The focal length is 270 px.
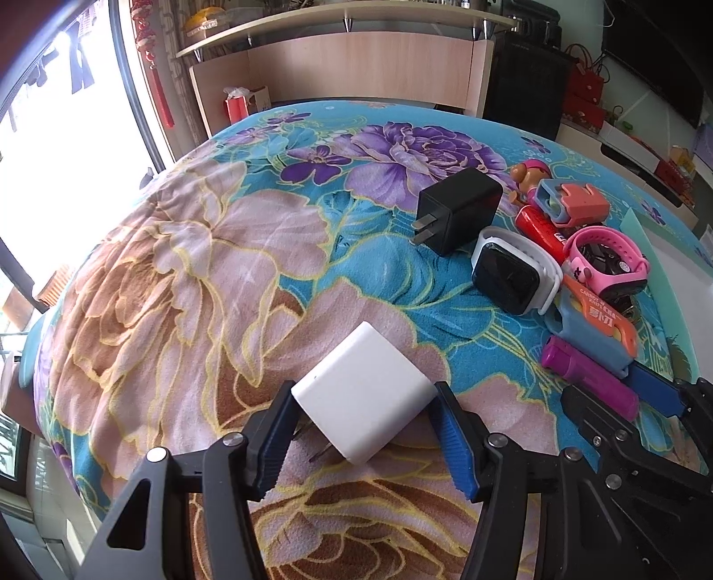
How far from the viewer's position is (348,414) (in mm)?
92

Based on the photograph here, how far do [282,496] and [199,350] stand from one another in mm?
87

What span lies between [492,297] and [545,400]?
63mm

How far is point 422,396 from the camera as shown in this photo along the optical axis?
0.309ft

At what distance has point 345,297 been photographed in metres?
0.142

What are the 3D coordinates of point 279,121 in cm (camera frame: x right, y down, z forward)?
(-12.1, -28.4, 31.6)

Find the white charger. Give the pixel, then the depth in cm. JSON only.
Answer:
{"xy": [363, 393], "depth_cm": 9.5}

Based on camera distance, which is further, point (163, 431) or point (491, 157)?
point (491, 157)

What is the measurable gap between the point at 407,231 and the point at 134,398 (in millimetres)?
201

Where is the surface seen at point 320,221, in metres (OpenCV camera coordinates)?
(-0.028, -0.063, 0.178)

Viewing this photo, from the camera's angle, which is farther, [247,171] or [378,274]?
[247,171]

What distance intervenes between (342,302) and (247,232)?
0.093 meters

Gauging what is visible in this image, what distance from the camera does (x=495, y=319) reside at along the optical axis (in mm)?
134

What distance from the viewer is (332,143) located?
0.250 meters

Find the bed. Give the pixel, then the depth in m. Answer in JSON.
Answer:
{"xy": [178, 267], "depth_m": 0.159}

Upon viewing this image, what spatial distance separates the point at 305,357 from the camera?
0.125 m

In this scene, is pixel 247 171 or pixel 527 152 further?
pixel 527 152

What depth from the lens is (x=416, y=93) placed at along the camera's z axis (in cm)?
102.4

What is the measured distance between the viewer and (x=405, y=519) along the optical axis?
8.6 cm
